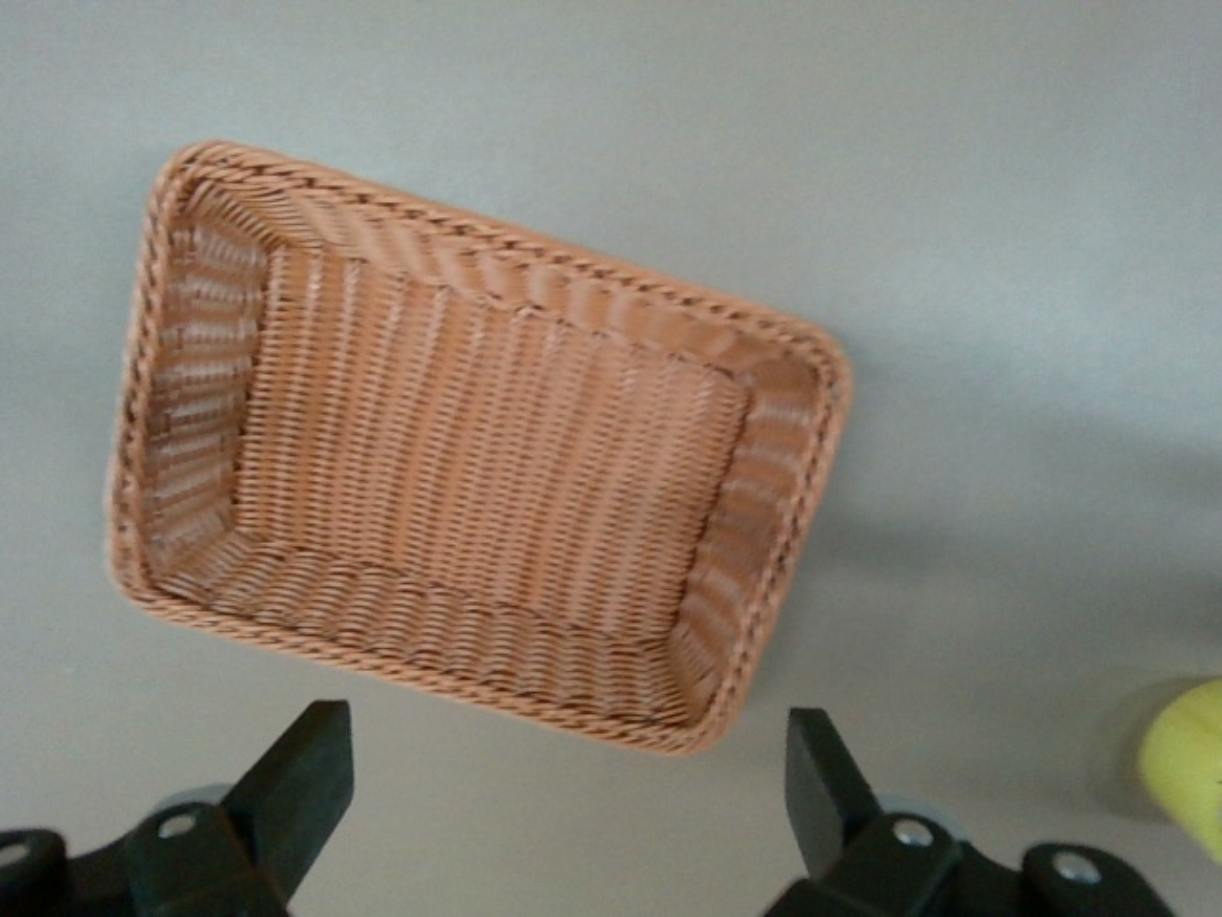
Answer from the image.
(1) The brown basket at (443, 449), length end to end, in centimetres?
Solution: 34.4 centimetres.
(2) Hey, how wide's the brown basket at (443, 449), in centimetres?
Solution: 24.5 centimetres.
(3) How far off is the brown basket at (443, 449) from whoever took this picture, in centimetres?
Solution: 42.6 centimetres.
